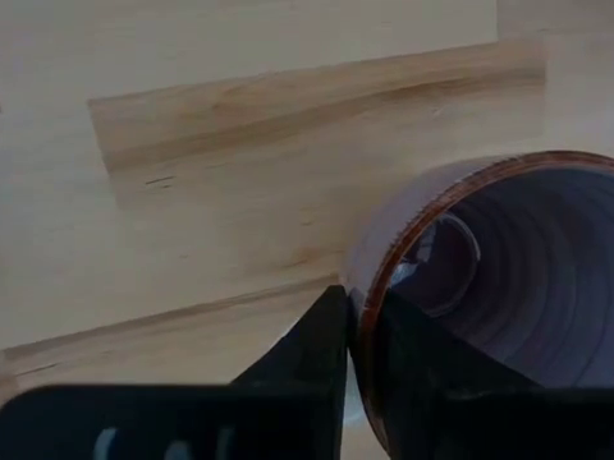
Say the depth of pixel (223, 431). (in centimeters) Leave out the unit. 3.5
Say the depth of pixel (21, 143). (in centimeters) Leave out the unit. 16.2
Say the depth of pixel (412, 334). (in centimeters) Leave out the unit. 7.5
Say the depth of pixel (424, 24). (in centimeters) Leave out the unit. 17.7
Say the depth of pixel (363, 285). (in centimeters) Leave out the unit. 9.2
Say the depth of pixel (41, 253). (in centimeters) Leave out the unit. 17.4
